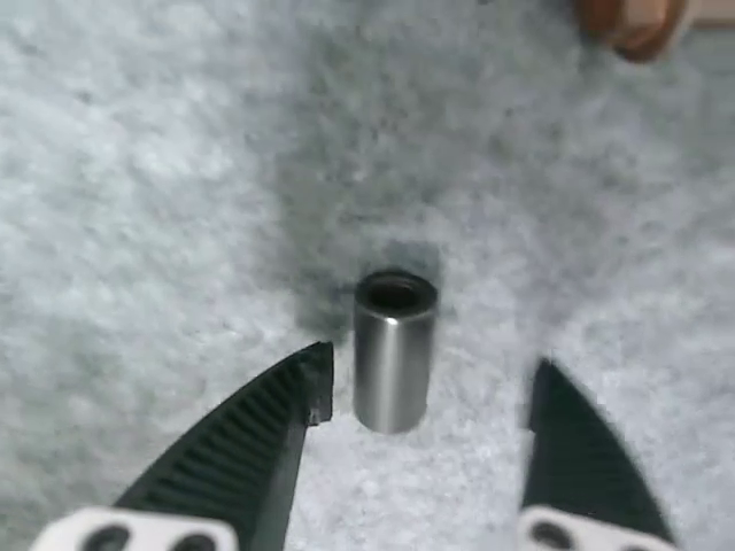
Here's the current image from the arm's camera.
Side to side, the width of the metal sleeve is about 1.7 cm.
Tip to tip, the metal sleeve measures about 4.0 cm.
